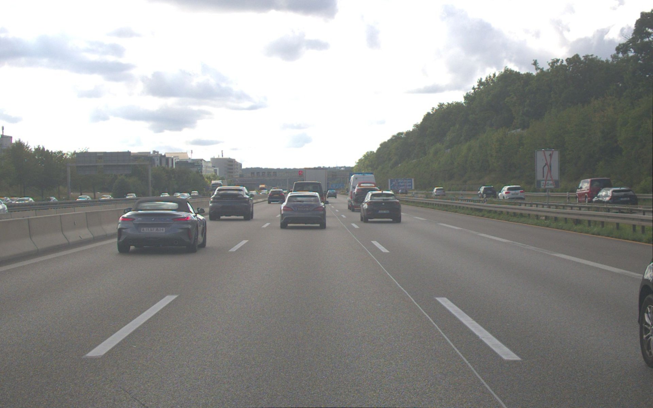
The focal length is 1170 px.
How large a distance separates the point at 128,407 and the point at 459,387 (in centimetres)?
261

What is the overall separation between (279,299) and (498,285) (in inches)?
163

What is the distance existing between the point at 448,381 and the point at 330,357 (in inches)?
61.4

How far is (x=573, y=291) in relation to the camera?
17651mm

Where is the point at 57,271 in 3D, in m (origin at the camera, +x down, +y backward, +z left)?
(1.29, -21.10, 4.83)

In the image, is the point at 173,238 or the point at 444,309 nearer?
the point at 444,309

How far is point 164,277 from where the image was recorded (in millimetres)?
19671

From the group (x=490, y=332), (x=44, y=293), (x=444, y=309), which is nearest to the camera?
(x=490, y=332)

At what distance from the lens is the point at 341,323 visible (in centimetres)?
1325

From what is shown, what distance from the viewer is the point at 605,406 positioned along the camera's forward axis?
27.2 feet

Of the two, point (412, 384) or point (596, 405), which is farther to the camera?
point (412, 384)

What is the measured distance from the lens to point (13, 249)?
24728 millimetres

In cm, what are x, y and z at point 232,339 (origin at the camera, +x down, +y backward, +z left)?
(140, -1182, 94)

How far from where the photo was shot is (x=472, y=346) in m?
11.4

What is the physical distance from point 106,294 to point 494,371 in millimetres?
8223

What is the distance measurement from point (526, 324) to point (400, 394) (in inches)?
195

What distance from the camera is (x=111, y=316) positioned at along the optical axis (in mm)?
13846

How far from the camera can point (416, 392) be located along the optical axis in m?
8.83

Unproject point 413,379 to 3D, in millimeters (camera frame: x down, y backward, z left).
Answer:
(1452, -9490, -725)

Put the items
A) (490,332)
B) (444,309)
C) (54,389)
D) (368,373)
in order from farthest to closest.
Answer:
(444,309) → (490,332) → (368,373) → (54,389)

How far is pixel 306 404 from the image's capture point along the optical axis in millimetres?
8269

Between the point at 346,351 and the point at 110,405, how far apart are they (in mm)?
3243

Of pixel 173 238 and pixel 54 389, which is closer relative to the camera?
pixel 54 389
